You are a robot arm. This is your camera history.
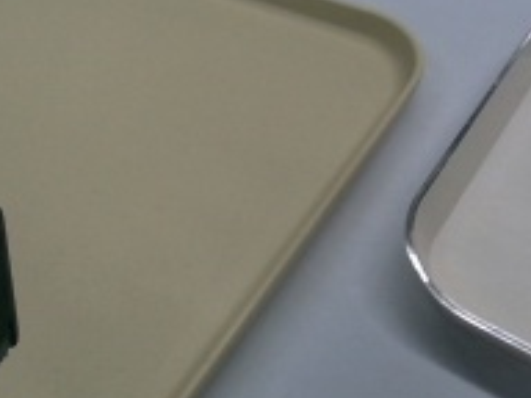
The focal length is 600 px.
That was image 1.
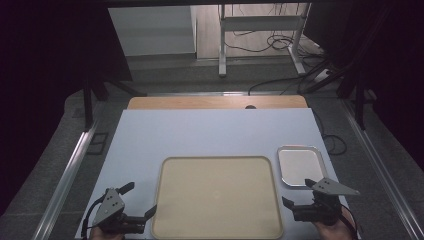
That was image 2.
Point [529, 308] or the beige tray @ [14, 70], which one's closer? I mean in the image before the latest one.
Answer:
point [529, 308]
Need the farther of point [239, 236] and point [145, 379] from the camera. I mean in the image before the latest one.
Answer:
point [239, 236]
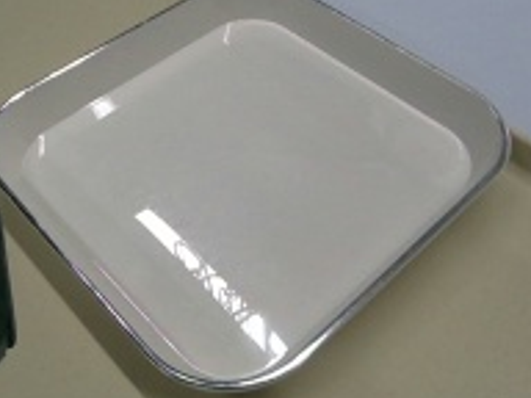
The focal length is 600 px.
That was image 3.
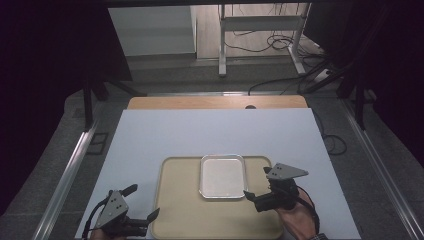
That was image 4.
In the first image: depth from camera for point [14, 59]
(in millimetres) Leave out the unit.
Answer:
262
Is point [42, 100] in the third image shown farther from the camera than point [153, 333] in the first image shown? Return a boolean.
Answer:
true
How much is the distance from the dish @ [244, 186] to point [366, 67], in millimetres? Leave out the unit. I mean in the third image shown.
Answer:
77
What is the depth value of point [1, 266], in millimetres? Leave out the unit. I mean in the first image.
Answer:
81
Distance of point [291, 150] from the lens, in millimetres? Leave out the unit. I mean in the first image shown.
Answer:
216
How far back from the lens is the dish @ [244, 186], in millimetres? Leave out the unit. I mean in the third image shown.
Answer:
223
